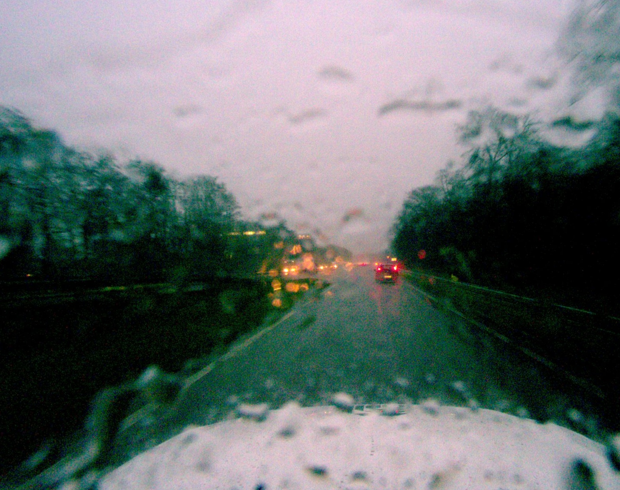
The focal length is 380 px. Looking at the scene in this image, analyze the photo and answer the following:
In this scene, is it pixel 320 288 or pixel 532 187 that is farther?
pixel 320 288

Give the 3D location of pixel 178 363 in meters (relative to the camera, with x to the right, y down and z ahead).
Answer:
(-2.04, 1.86, 6.46)

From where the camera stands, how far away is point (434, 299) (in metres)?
14.7

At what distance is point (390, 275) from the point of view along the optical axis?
2655 centimetres

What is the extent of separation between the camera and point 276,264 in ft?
48.7

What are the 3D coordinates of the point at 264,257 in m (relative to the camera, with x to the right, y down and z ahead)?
(-1.63, 0.47, 14.98)

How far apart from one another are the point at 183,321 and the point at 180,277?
19.3ft

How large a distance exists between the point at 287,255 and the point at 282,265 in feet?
1.45

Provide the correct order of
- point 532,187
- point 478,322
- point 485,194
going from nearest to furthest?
point 478,322 < point 532,187 < point 485,194

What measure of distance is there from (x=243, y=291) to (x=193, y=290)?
3775 millimetres

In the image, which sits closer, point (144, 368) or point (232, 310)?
point (144, 368)

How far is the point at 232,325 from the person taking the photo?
10141 millimetres

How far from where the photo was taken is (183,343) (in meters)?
7.77

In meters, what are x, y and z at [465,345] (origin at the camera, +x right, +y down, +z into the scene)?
(2.72, 1.72, 6.34)

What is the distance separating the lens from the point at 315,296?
57.3 feet

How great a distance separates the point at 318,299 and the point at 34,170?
131 ft

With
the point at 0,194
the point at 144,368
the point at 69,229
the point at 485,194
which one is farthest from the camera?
the point at 69,229

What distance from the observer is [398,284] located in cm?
2644

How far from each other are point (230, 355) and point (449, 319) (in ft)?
33.1

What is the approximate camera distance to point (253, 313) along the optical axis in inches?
470

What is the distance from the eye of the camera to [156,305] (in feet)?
44.5

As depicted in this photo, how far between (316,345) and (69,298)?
25.6 feet

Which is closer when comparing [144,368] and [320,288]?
[144,368]
